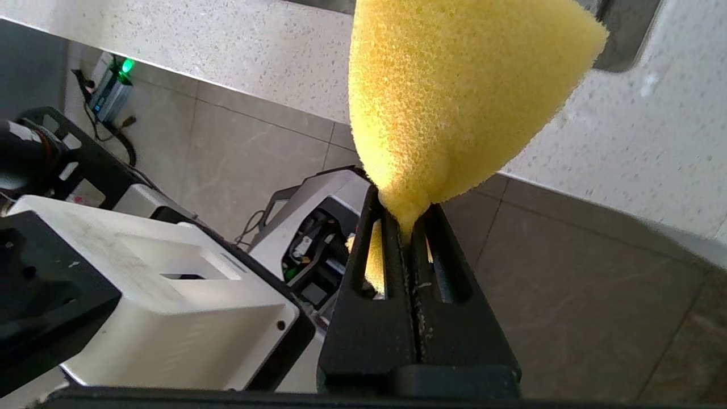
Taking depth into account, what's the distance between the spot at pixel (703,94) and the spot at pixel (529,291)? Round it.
101cm

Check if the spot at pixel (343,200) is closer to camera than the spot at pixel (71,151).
no

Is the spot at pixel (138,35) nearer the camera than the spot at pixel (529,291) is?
yes

